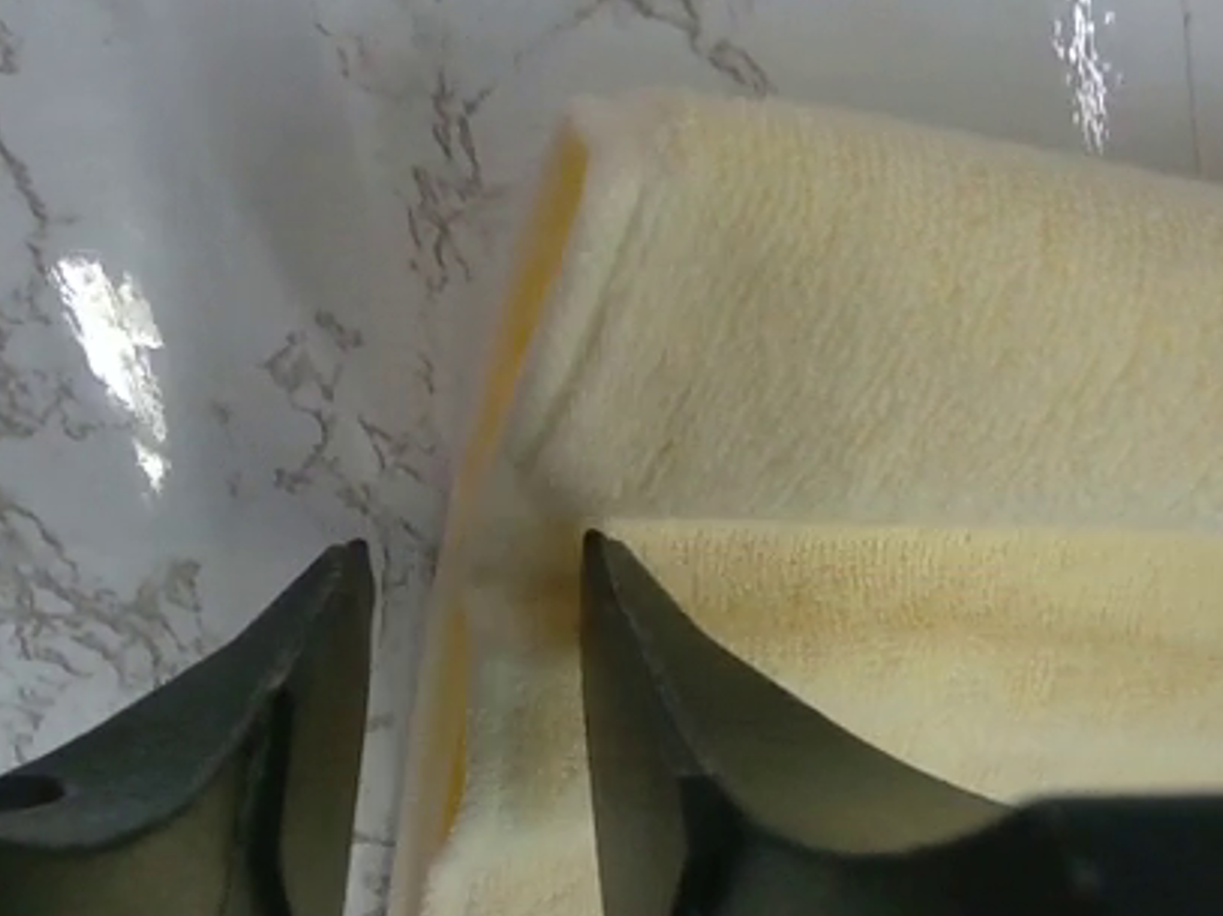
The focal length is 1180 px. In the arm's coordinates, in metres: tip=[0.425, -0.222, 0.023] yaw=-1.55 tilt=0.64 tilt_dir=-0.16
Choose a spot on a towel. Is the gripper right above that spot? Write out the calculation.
Towel: at (1023, 448)
Where the gripper would land: (469, 572)
Gap right in the image ≈ 0.066 m
Gap up in the image ≈ 0.016 m
Image right, in the arm's axes = (cos(yaw), sin(yaw)) = (cos(-1.55), sin(-1.55)) = (0.021, -1.000)
Image up, in the arm's axes = (-sin(yaw), cos(yaw)) = (1.000, 0.021)
Move = gap right × image right + gap up × image up = 0.066 × (0.021, -1.000) + 0.016 × (1.000, 0.021) = (0.017, -0.066) m
Goal = tip + move = (0.425, -0.222) + (0.017, -0.066) = (0.442, -0.288) m
Distance to move = √(0.017² + (-0.066)²) = 0.068 m
Lined up (within 0.02 m)? 0.068 ≥ 0.02, so no
